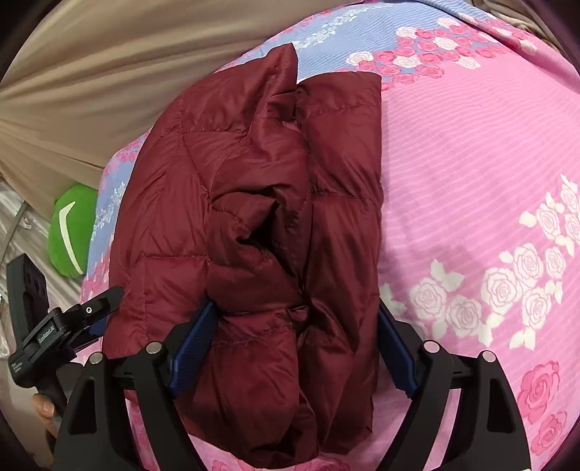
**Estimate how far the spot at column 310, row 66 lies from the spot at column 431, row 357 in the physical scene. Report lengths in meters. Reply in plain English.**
Around 0.375 m.

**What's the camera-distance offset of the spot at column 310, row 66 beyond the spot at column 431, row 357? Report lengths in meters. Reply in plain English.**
by 0.200 m

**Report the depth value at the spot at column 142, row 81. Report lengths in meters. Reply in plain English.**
It's about 0.357 m away.

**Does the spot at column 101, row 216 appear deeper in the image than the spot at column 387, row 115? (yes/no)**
yes

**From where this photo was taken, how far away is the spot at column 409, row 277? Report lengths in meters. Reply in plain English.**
Roughly 0.133 m.

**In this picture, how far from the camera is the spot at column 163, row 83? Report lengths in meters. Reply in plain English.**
Approximately 0.390 m.

